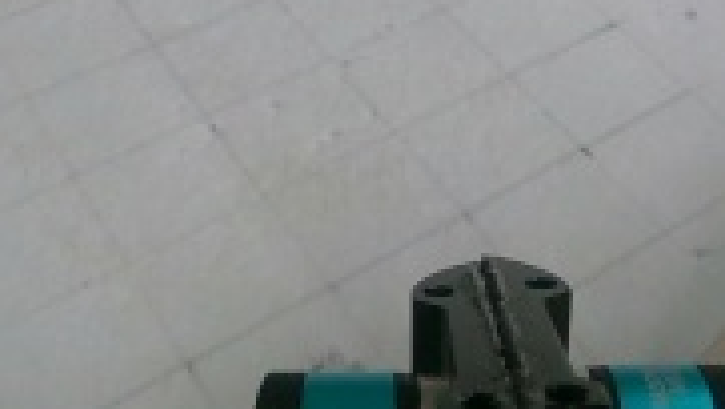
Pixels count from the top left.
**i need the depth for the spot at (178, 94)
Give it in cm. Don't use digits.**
Fifteen centimetres.

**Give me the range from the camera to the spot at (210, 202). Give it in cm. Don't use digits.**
Fourteen centimetres.

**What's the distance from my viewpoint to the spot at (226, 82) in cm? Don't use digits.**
Fifteen centimetres.

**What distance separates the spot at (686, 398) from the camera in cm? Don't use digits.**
Seven centimetres.

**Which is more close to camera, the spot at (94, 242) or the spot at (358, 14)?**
The spot at (94, 242).

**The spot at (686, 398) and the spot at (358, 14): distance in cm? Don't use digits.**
Eleven centimetres.

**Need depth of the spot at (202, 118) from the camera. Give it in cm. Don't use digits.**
Fifteen centimetres.

